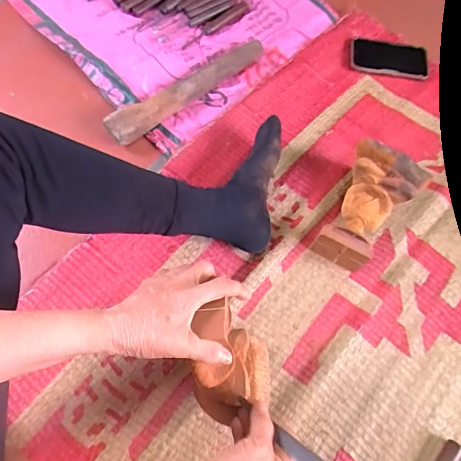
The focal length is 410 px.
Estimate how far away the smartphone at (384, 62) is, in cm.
77.1
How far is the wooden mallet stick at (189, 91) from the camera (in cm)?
72.8
